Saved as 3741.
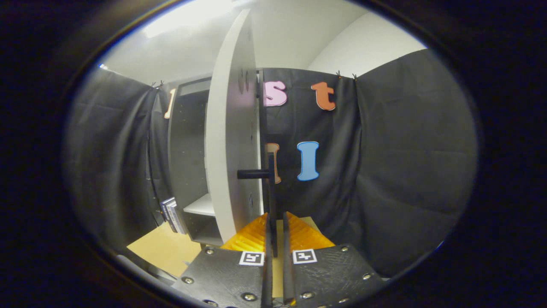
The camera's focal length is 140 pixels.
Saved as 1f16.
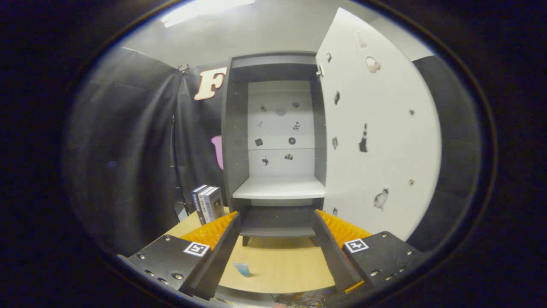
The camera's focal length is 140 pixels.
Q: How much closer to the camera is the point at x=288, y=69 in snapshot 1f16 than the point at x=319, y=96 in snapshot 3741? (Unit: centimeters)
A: 42.0cm
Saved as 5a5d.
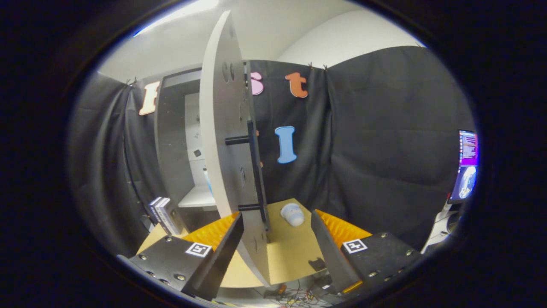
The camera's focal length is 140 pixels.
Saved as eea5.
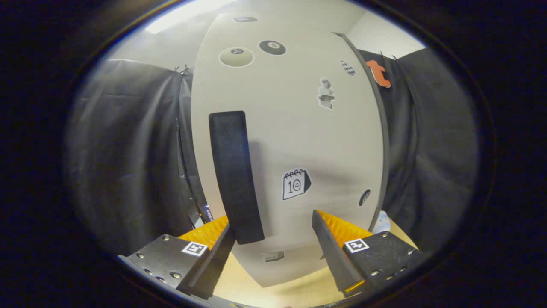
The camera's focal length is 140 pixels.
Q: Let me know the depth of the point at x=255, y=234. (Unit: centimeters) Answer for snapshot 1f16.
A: around 47.9cm
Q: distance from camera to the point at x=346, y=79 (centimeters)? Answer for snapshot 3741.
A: around 90.5cm
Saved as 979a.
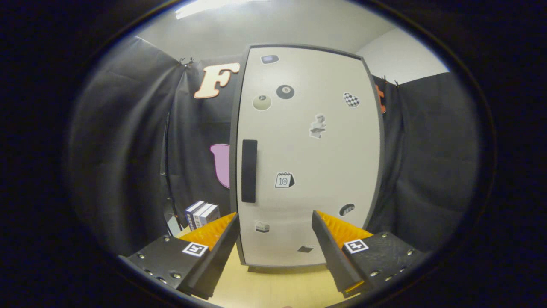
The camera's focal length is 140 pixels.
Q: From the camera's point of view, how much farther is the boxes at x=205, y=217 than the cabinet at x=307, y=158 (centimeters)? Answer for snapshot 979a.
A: around 19.4cm
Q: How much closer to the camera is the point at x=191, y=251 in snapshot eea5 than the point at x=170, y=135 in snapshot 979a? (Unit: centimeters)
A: 62.3cm
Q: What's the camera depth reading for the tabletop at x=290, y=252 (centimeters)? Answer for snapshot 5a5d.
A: around 51.9cm
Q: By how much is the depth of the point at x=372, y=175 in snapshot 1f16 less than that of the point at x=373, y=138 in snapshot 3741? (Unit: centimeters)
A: 62.5cm
